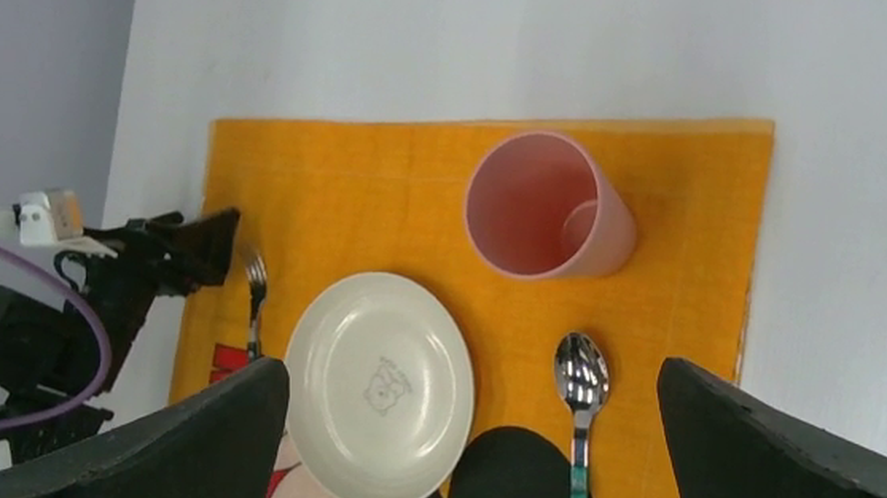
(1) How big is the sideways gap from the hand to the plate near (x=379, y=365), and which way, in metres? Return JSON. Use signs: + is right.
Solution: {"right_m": -0.090}
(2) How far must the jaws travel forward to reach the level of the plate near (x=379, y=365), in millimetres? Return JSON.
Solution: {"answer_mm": 219}
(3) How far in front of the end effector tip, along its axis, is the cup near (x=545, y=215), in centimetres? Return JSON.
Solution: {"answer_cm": 23.9}
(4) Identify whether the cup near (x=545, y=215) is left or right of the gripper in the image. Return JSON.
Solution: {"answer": "right"}
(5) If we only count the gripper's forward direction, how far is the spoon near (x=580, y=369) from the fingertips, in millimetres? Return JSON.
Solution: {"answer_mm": 160}
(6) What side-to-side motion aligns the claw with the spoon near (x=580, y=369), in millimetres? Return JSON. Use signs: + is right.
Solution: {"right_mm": 71}
